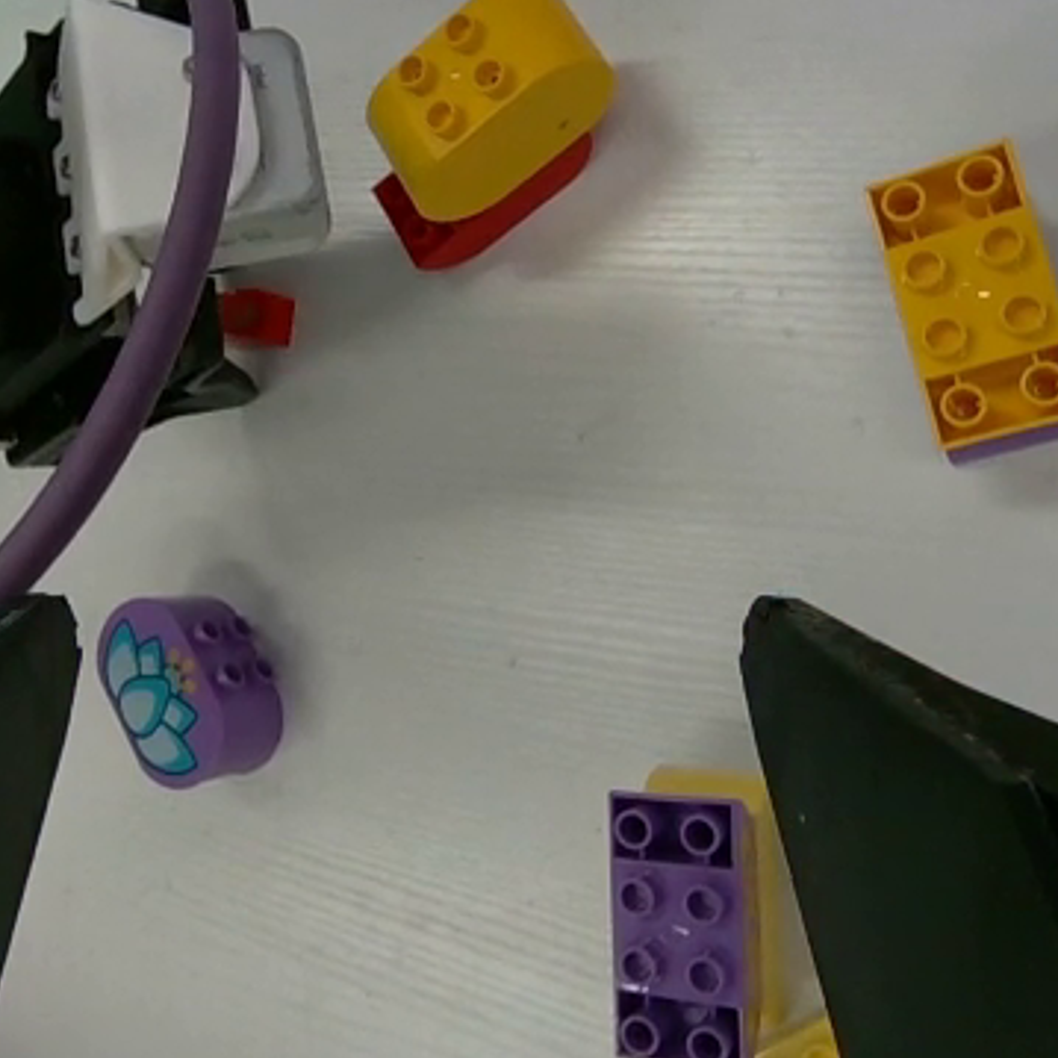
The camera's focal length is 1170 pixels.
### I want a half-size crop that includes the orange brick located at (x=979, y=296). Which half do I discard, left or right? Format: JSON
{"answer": "left"}

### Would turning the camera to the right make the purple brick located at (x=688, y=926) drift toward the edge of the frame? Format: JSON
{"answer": "no"}

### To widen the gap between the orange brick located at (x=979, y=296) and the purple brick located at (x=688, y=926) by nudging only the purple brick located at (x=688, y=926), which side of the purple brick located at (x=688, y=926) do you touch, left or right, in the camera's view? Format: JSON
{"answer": "right"}

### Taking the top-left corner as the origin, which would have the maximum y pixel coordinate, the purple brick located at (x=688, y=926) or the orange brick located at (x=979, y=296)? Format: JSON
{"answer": "the purple brick"}

